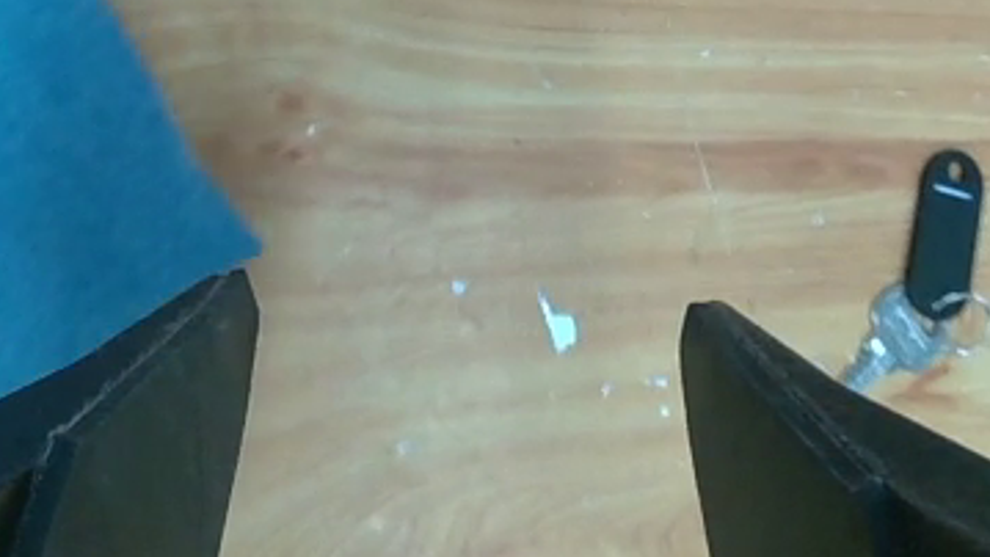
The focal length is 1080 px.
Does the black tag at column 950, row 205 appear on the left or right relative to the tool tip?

right

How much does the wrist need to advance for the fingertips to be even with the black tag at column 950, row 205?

11.2 centimeters

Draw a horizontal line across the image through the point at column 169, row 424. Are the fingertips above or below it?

above

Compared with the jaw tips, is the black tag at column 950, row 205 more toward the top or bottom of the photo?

top

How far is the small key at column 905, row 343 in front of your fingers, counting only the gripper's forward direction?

7.9 centimeters

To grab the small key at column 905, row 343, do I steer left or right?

right

